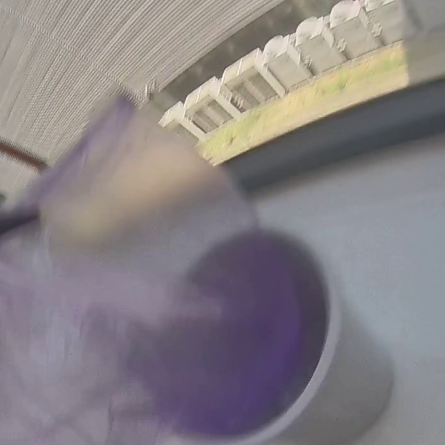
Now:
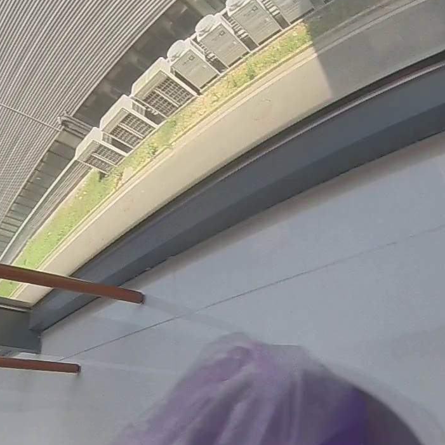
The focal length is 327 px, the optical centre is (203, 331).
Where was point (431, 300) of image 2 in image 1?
[404, 257]
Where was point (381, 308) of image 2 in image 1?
[364, 258]
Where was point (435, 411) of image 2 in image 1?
[388, 343]
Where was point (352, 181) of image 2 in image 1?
[368, 163]
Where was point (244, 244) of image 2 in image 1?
[274, 200]
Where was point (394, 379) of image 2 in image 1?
[361, 314]
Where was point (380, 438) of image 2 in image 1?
hidden
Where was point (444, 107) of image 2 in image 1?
out of view
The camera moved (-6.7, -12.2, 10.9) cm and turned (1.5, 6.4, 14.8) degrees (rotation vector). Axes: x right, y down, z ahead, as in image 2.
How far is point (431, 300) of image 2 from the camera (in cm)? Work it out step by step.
Same point in image 1: (404, 257)
Lens distortion: too large to triangulate
Depth by eye ~ 34.1 cm
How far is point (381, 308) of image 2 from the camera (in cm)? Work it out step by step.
Same point in image 1: (364, 258)
Lens distortion: too large to triangulate
Depth by eye ~ 38.2 cm
